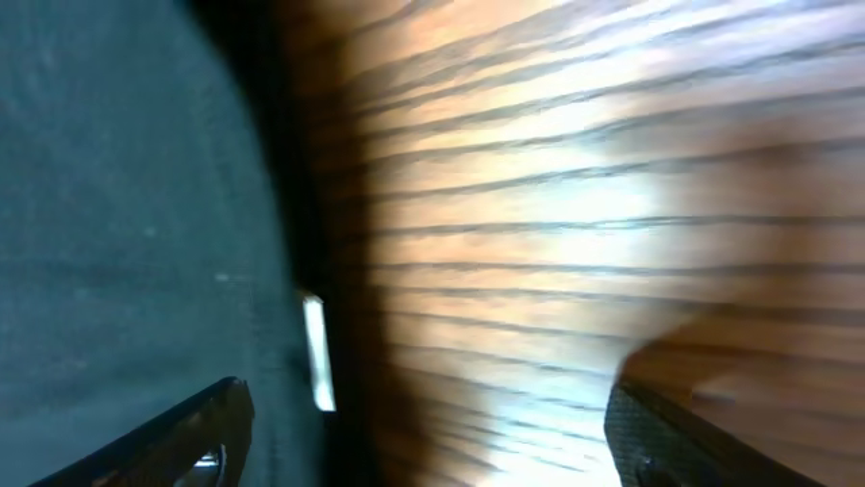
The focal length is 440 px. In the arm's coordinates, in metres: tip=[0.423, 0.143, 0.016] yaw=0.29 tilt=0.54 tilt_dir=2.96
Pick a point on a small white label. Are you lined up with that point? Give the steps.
Small white label: at (318, 353)
Where the gripper would land: (472, 357)
Gap right in the image ≈ -0.049 m
Gap up in the image ≈ -0.007 m
Image right, in the arm's axes = (cos(yaw), sin(yaw)) = (cos(0.29), sin(0.29)) = (0.958, 0.286)
Image up, in the arm's axes = (-sin(yaw), cos(yaw)) = (-0.286, 0.958)
Move = gap right · image right + gap up · image up = -0.049 · (0.958, 0.286) + (-0.007) · (-0.286, 0.958) = (-0.045, -0.021) m
Target = tip + move = (0.423, 0.143) + (-0.045, -0.021) = (0.378, 0.122) m
Distance to move = √((-0.045)² + (-0.021)²) = 0.050 m
Lined up (within 0.02 m)? 0.050 ≥ 0.02, so no
